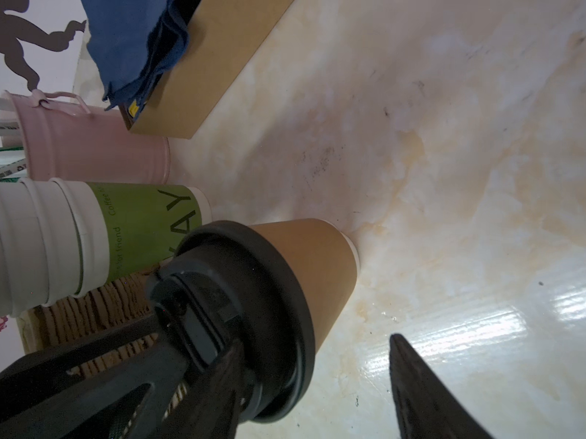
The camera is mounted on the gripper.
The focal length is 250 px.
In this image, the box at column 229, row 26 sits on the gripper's left.
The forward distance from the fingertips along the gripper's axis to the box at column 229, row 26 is 14.8 centimeters.
